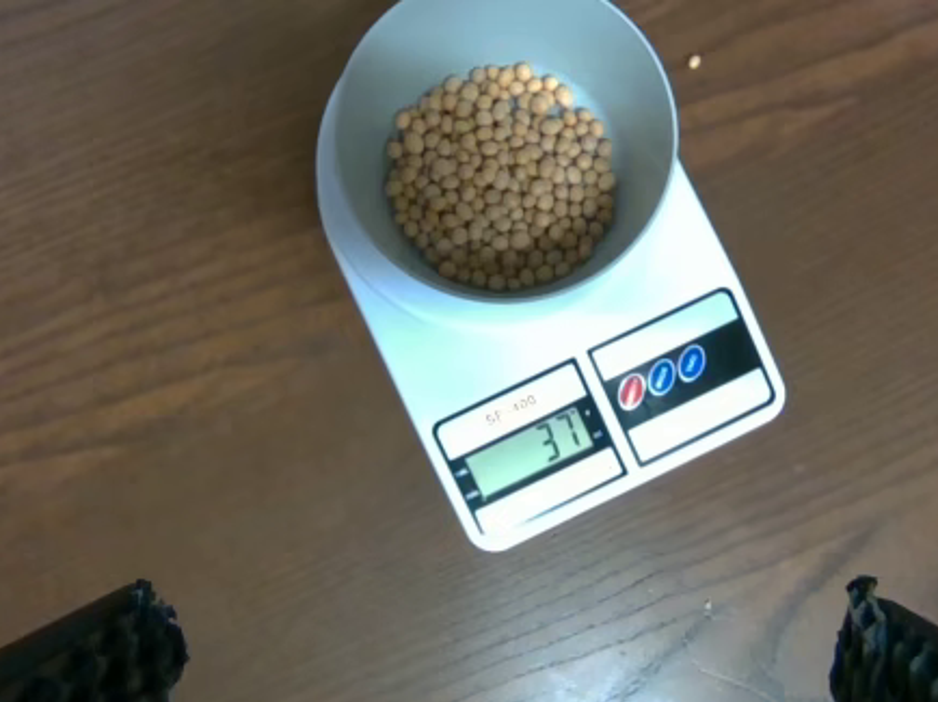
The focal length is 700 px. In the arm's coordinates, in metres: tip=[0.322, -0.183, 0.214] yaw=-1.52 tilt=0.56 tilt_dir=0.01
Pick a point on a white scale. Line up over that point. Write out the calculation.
White scale: pixel (573, 389)
Spot straight below the gripper: (496, 518)
Error right in the picture ≈ 0.032 m
Error up in the picture ≈ 0.055 m
Picture right, in the arm's axes = (cos(yaw), sin(yaw)) = (cos(-1.52), sin(-1.52)) = (0.051, -0.999)
Picture up, in the arm's axes = (-sin(yaw), cos(yaw)) = (0.999, 0.051)
Move = error right * picture right + error up * picture up = 0.032 * (0.051, -0.999) + 0.055 * (0.999, 0.051) = (0.057, -0.029) m
Goal = tip + move = (0.322, -0.183) + (0.057, -0.029) = (0.379, -0.212) m
Length of the move = sqrt(0.057^2 + (-0.029)^2) = 0.064 m
Lined up before moving (within 0.02 m)? 0.064 >= 0.02, so no
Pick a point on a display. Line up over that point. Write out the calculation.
Display: pixel (539, 446)
Spot straight below the gripper: (496, 518)
Error right in the picture ≈ 0.018 m
Error up in the picture ≈ 0.031 m
Picture right, in the arm's axes = (cos(yaw), sin(yaw)) = (cos(-1.52), sin(-1.52)) = (0.051, -0.999)
Picture up, in the arm's axes = (-sin(yaw), cos(yaw)) = (0.999, 0.051)
Move = error right * picture right + error up * picture up = 0.018 * (0.051, -0.999) + 0.031 * (0.999, 0.051) = (0.032, -0.016) m
Goal = tip + move = (0.322, -0.183) + (0.032, -0.016) = (0.354, -0.199) m
Length of the move = sqrt(0.032^2 + (-0.016)^2) = 0.036 m
Lined up before moving (within 0.02 m)? 0.036 >= 0.02, so no
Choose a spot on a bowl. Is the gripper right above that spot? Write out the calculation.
Bowl: pixel (433, 39)
Spot straight below the gripper: (496, 518)
Error right in the picture ≈ -0.027 m
Error up in the picture ≈ 0.182 m
Picture right, in the arm's axes = (cos(yaw), sin(yaw)) = (cos(-1.52), sin(-1.52)) = (0.051, -0.999)
Picture up, in the arm's axes = (-sin(yaw), cos(yaw)) = (0.999, 0.051)
Move = error right * picture right + error up * picture up = -0.027 * (0.051, -0.999) + 0.182 * (0.999, 0.051) = (0.180, 0.036) m
Goal = tip + move = (0.322, -0.183) + (0.180, 0.036) = (0.502, -0.147) m
Length of the move = sqrt(0.180^2 + 0.036^2) = 0.184 m
Lined up (within 0.02 m)? 0.184 >= 0.02, so no
